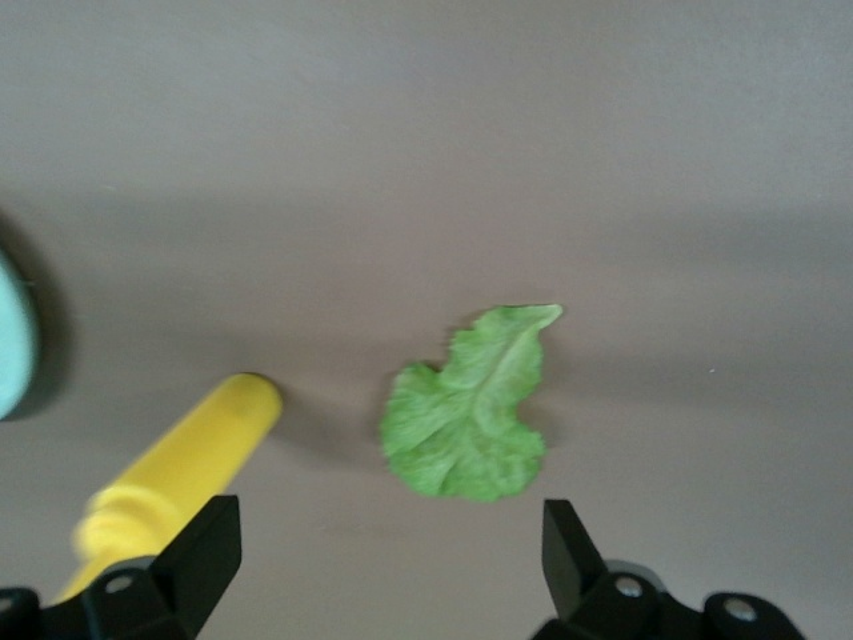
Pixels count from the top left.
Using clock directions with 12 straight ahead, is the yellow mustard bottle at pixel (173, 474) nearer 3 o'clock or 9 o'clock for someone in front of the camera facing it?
3 o'clock.
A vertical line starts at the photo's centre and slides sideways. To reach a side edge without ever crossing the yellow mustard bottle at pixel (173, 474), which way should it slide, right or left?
Right.
